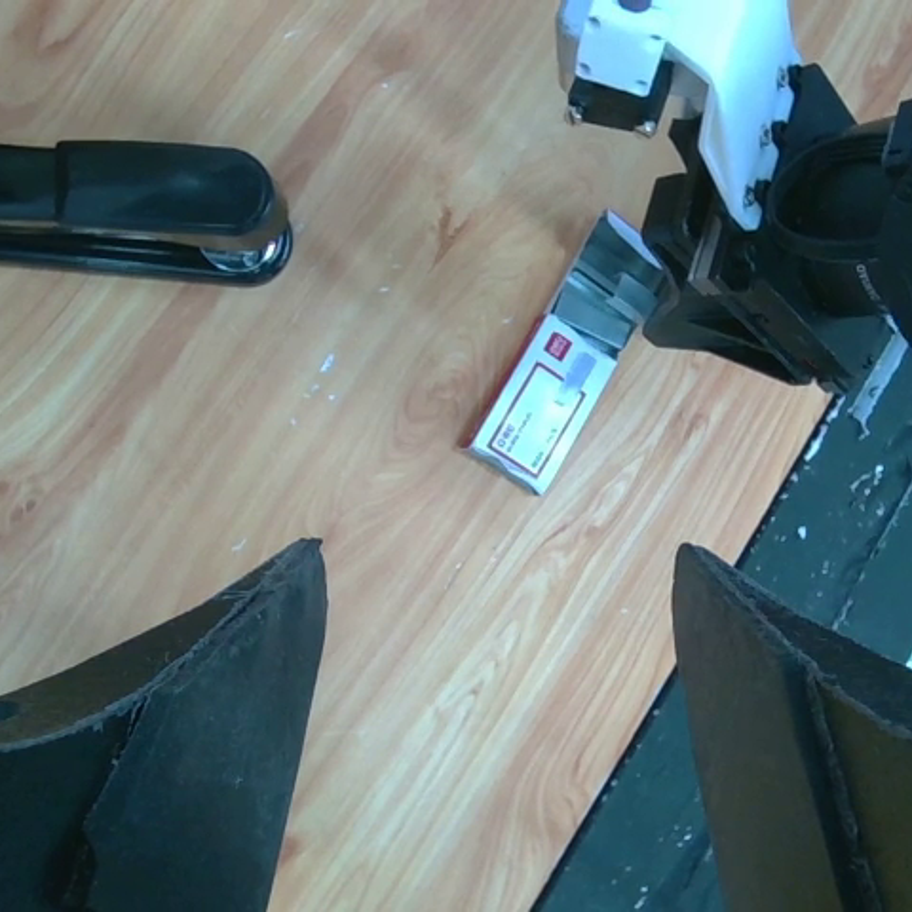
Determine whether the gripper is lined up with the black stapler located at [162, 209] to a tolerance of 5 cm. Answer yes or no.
No.
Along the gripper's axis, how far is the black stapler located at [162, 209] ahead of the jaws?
13.4 cm along the approach axis.
